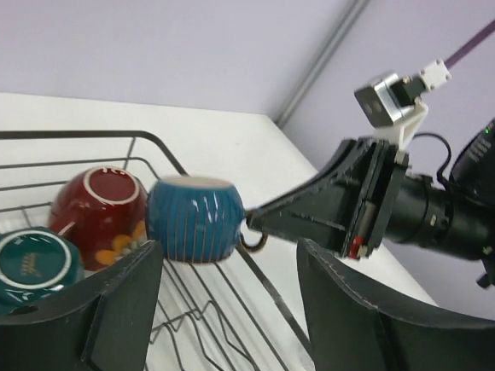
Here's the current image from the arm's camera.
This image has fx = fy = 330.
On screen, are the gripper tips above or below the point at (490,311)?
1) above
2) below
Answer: 1) above
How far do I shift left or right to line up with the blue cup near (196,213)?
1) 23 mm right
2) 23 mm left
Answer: 2) 23 mm left
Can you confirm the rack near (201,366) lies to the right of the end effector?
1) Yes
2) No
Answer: 2) No
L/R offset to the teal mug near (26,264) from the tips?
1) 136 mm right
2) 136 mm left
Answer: 2) 136 mm left
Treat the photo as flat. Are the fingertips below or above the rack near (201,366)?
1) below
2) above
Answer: 2) above
